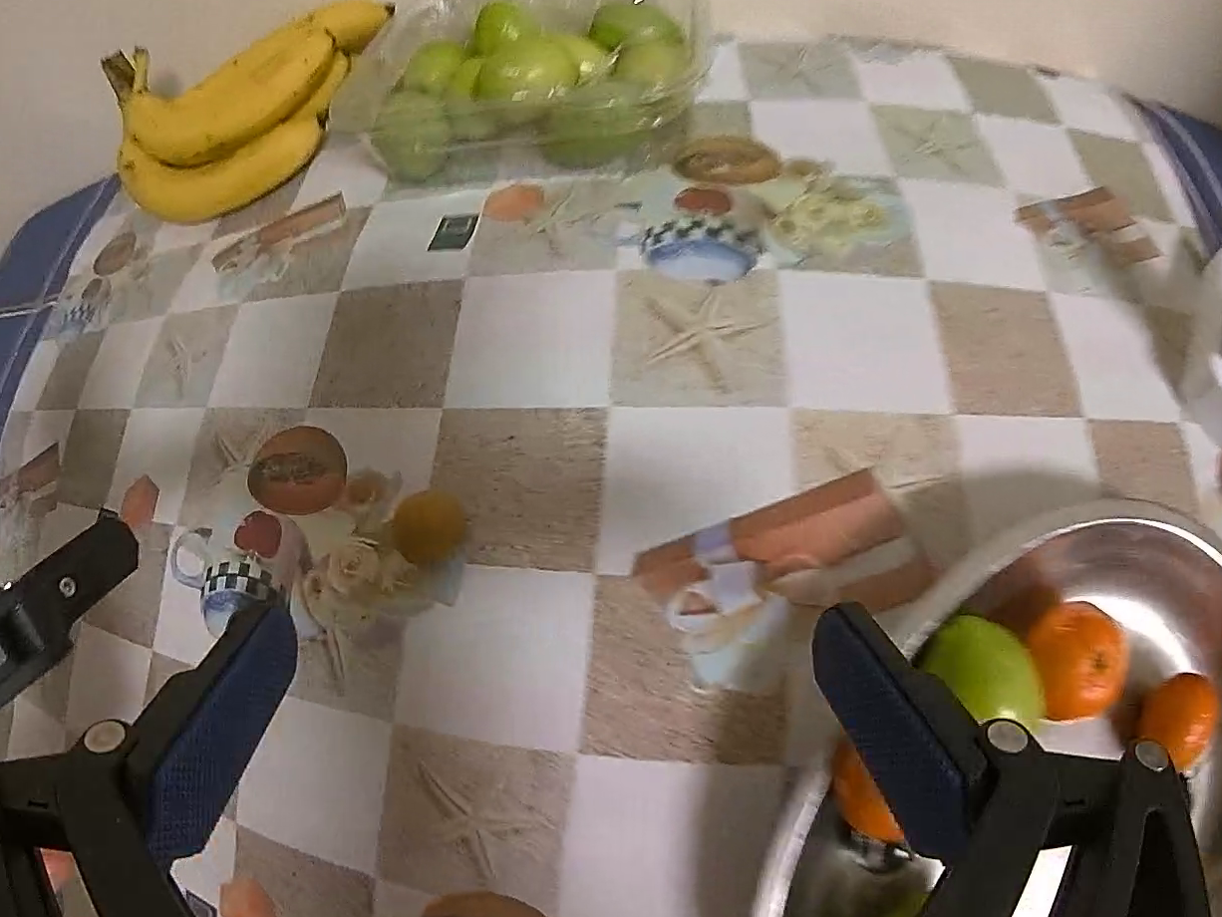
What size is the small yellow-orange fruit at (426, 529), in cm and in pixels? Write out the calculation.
Physical size ~ 3.0 cm
Edge pixels: (403, 558), (453, 497)
Size in pixels = sqrt((453 - 403)**2 + (558 - 497)**2) = 79 px
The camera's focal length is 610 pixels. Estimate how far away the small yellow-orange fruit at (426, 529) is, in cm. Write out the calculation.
Distance = focal length * physical size / size in pixels = 610 * 3.0 / 79 = 23.2 cm
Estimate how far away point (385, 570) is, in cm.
22.1
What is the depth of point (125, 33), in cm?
31.8
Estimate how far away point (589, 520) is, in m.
0.212
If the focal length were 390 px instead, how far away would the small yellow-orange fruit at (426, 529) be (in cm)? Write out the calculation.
Distance = focal length * physical size / size in pixels = 390 * 3.0 / 79 = 14.8 cm
